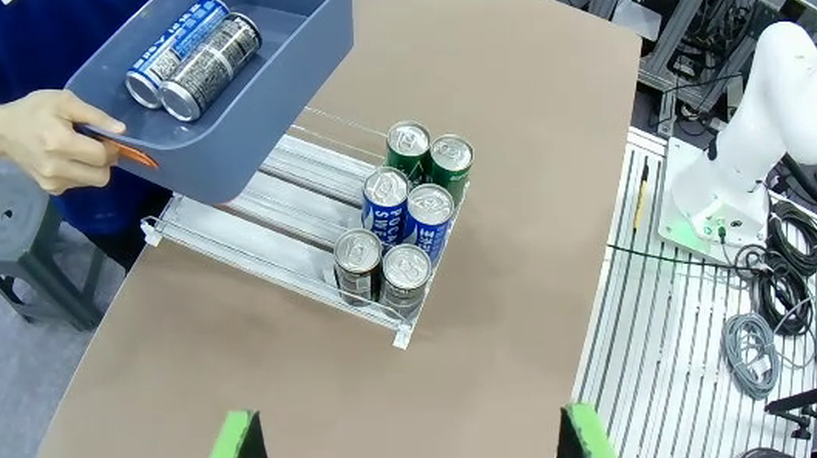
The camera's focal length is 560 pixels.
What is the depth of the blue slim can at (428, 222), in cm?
64.7
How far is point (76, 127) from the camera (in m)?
0.429
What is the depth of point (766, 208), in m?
0.921
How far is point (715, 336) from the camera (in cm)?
87.4
